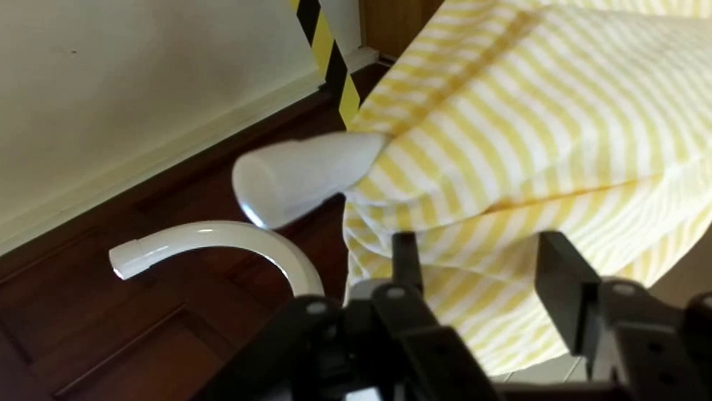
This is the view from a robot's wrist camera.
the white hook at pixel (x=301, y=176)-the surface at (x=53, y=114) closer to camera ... the white hook at pixel (x=301, y=176)
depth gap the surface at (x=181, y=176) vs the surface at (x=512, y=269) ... 137 centimeters
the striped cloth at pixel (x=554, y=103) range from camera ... 15 centimeters
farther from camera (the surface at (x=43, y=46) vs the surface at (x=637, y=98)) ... the surface at (x=43, y=46)
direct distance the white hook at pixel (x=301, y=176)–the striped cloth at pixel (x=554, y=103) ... 8 centimeters
